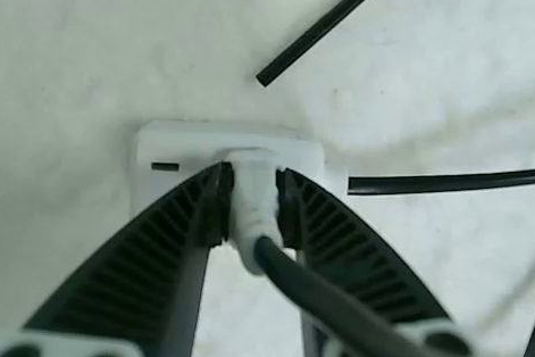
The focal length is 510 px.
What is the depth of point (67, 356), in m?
0.074
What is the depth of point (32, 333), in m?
0.077
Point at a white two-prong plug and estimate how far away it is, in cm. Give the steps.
Pixel: (251, 210)
Endpoints: (229, 214), (277, 211)
Apparent size = sqrt((277 - 229)^2 + (214 - 211)^2) = 48 px
Actual size ≈ 1.2 cm
Depth = focal length * actual size / apparent size = 510 * 1.2 / 48 = 12.8 cm
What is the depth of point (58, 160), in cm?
16.1
